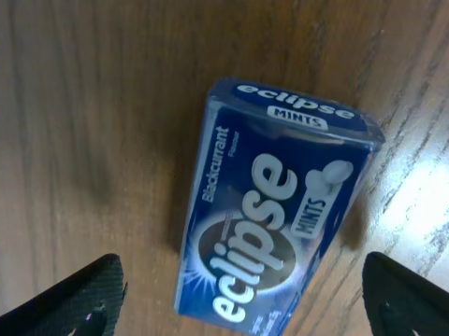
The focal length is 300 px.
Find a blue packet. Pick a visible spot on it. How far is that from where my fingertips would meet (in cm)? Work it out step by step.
Where the fingertips would meet: pixel (237, 277), depth: about 9.5 cm
Blue packet: pixel (290, 145), depth: about 6.4 cm
Ahead = object depth - fingertip depth = 6.4 - 9.5 = -3.1 cm
Right of the fingertips: about 1.1 cm
Down from the fingertips: about -3.9 cm
Straight-line distance = sqrt(ahead^2 + right^2 + down^2) = sqrt((-3.1)^2 + 1.1^2 + (-3.9)^2) = 5.1 cm
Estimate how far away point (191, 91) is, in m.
0.086
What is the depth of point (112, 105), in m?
0.092
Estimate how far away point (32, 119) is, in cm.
9.9
